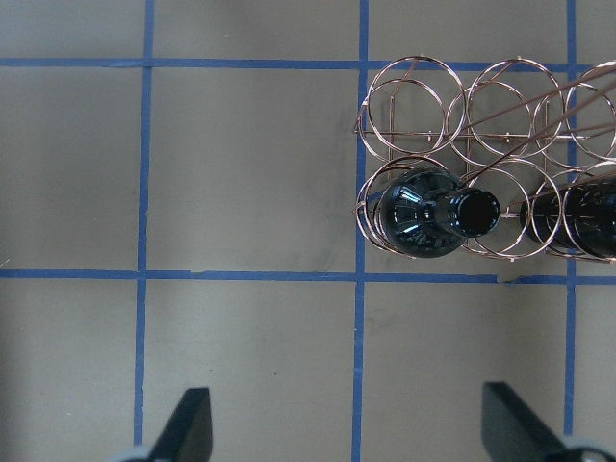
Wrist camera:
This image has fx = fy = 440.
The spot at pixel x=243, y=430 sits 19.4 inches from the camera.
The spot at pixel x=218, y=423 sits 19.4 inches from the camera.
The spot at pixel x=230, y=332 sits 19.5 inches from the camera.
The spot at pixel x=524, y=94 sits 19.6 inches from the camera.
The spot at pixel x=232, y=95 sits 19.6 inches from the camera.
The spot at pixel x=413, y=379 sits 19.4 inches from the camera.
